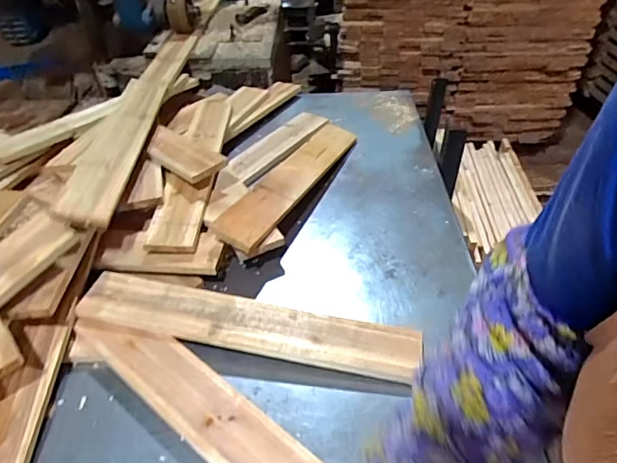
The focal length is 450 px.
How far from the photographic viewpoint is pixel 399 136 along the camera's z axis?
1069mm

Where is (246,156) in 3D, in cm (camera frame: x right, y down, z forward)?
(-13.6, -16.4, 98.4)

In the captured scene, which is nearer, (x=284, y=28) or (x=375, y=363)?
(x=375, y=363)

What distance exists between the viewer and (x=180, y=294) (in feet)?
2.168

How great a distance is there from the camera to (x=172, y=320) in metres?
0.624

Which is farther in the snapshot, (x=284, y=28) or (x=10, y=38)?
(x=284, y=28)

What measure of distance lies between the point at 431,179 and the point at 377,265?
300 millimetres

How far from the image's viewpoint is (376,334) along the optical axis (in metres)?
0.622

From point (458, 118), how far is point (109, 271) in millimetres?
1682

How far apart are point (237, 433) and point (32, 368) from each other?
0.276 metres

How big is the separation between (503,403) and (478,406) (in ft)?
0.062

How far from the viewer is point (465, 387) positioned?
363mm

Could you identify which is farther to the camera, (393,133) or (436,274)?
(393,133)

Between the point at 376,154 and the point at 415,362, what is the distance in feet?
1.820

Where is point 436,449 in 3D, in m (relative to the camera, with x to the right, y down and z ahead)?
(0.100, 0.171, 0.351)

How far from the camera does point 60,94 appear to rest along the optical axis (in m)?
1.518

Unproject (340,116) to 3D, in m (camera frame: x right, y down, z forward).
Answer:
(0.081, -0.291, 1.137)

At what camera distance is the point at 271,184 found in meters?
0.823

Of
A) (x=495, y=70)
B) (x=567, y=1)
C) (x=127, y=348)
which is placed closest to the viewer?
(x=127, y=348)

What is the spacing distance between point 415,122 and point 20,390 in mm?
947

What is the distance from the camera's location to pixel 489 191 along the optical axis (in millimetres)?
1162

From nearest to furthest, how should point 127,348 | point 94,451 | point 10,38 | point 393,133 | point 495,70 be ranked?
1. point 94,451
2. point 127,348
3. point 393,133
4. point 10,38
5. point 495,70

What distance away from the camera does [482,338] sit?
0.353 m
